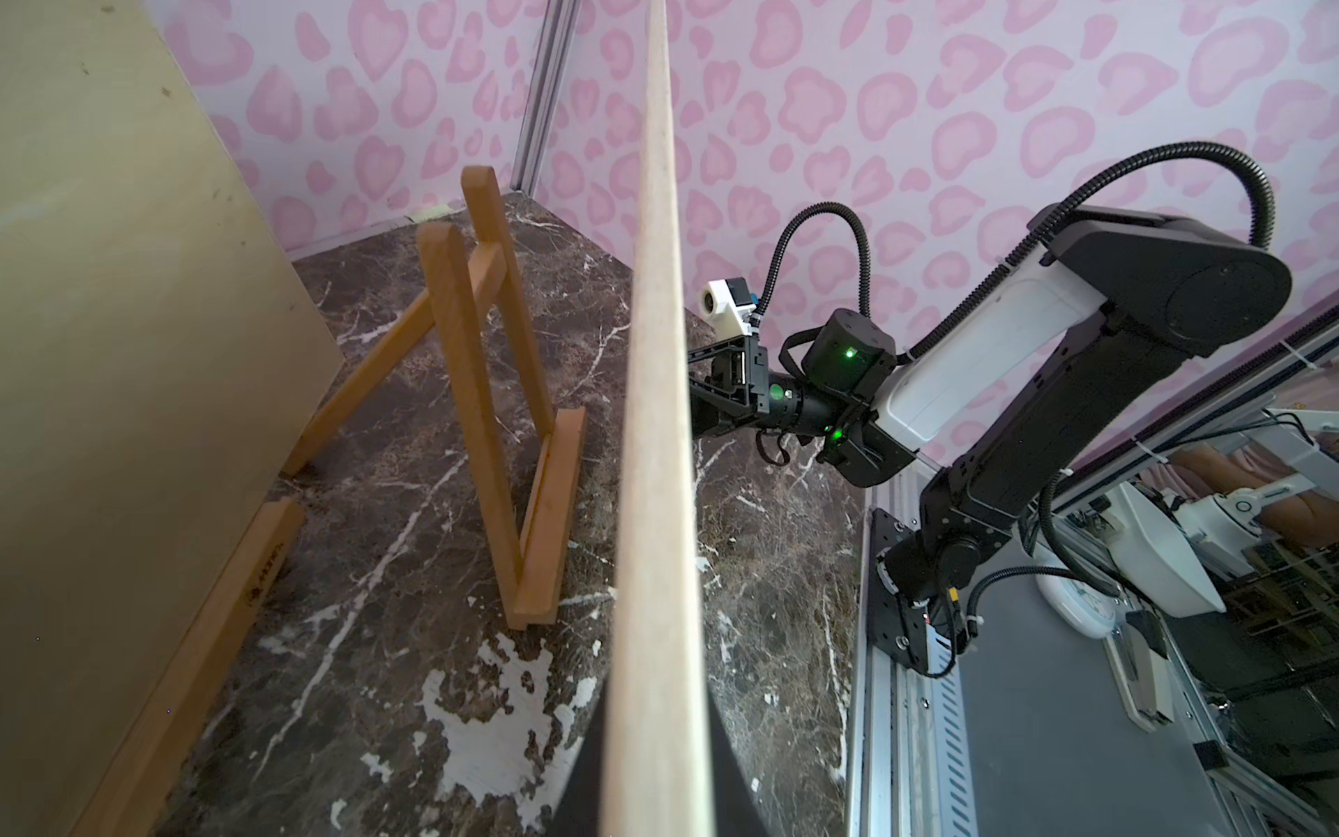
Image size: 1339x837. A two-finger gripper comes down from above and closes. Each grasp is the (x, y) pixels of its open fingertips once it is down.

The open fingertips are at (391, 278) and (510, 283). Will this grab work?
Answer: Yes

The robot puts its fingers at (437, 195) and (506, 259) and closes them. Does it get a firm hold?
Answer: Yes

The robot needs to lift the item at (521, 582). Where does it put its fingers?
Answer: [[421, 206], [530, 253]]

